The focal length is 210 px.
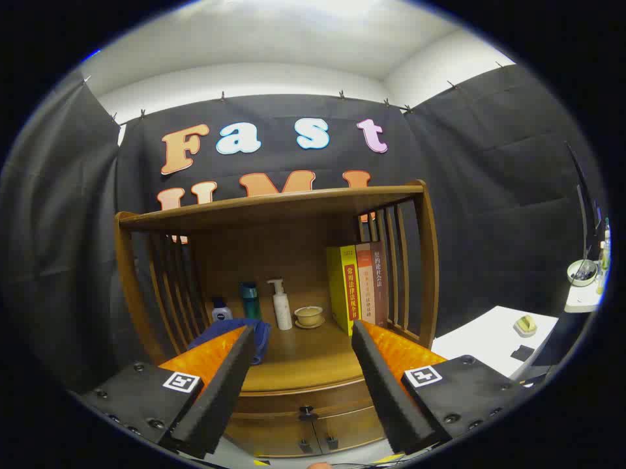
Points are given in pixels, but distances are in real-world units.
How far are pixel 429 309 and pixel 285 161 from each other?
3.427 ft

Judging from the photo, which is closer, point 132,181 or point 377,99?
point 132,181

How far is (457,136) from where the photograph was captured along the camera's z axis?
1180 millimetres

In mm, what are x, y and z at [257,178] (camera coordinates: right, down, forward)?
(-286, -335, 1051)

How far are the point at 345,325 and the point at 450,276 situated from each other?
3.456ft

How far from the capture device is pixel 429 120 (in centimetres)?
134.8

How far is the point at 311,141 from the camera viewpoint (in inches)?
45.85

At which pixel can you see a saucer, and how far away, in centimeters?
(315, 326), 62.5 centimeters

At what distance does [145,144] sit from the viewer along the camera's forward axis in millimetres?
883

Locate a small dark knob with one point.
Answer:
[307,412]

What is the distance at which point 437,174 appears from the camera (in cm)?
135.2

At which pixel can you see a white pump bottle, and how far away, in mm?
(282, 305), 640 mm

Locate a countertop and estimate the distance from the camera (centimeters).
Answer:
[305, 365], 41.9 centimeters

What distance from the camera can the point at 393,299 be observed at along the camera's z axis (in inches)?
20.94

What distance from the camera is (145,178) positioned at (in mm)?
883

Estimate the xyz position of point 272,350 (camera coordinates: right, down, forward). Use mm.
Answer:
(-107, 364, 500)

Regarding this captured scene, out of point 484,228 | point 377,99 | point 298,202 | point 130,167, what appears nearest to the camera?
point 298,202

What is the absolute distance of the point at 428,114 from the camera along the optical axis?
134.1 cm

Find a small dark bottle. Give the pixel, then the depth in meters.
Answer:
[222, 311], 0.595 meters

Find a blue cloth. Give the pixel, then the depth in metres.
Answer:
[263,335], 0.478 metres

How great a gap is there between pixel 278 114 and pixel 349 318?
1315 millimetres

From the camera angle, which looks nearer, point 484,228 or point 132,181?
point 132,181

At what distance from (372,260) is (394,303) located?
153 millimetres
